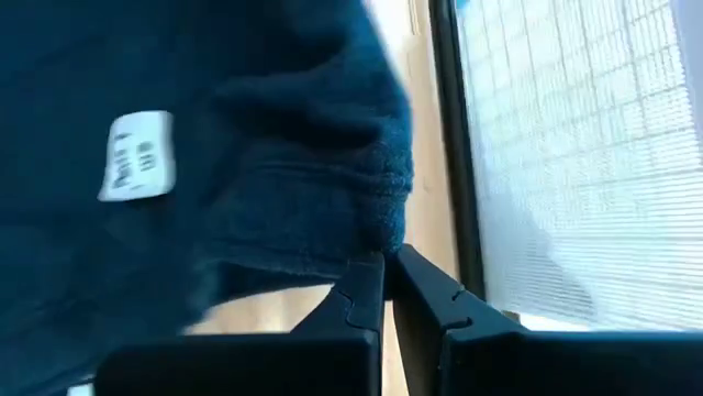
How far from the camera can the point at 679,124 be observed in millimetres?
224

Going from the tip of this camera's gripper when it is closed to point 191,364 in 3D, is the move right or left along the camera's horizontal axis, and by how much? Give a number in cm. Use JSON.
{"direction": "left", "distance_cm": 2.7}

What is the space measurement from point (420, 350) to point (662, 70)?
0.887 ft

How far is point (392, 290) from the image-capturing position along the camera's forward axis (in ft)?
0.302

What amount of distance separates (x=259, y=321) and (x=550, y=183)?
0.850 feet

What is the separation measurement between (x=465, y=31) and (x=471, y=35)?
1.2cm

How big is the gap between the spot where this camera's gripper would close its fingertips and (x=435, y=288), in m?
0.035

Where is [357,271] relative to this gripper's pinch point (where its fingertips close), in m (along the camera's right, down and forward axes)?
(-0.010, -0.002, -0.025)

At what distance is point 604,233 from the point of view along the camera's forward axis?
0.864ft

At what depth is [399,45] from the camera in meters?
0.365

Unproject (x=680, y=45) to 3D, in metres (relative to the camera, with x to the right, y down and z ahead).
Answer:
(0.205, -0.097, 0.223)

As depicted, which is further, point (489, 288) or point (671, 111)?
point (489, 288)

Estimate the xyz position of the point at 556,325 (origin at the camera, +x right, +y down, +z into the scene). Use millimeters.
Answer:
(170, 106, 300)

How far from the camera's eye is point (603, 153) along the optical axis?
10.35 inches

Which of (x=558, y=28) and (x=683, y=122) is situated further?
(x=558, y=28)

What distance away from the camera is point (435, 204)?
0.361 meters

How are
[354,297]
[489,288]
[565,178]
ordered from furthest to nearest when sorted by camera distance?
[489,288] > [565,178] > [354,297]

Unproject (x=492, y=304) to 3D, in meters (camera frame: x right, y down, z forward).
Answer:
(0.138, 0.105, 0.359)

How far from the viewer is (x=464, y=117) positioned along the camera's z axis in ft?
1.248

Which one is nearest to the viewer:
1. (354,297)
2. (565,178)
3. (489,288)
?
(354,297)

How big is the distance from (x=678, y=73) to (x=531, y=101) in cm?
10.3

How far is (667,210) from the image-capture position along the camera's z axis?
230 millimetres

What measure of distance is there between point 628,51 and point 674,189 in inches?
3.96

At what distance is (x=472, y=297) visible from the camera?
71mm

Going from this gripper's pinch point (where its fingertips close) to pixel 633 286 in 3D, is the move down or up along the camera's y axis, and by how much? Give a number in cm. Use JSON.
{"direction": "down", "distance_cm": 4.2}

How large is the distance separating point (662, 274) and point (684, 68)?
131 mm
